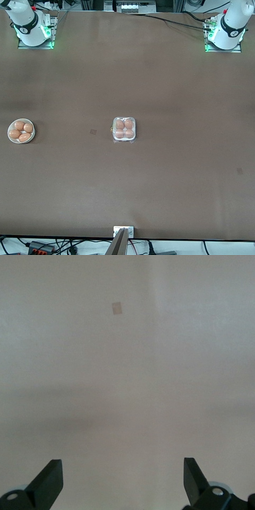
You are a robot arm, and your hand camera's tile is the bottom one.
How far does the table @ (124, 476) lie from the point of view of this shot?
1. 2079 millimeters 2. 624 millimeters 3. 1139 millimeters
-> 2. 624 millimeters
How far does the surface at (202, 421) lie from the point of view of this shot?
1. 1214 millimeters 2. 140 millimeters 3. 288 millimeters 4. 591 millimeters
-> 4. 591 millimeters
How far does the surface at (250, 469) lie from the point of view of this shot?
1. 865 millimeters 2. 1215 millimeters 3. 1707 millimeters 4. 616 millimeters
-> 4. 616 millimeters
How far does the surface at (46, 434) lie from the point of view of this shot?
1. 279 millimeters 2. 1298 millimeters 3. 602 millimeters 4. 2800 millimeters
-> 3. 602 millimeters
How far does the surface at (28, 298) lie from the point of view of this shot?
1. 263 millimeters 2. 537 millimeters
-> 2. 537 millimeters
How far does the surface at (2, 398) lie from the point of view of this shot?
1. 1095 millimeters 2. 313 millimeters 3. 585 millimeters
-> 3. 585 millimeters
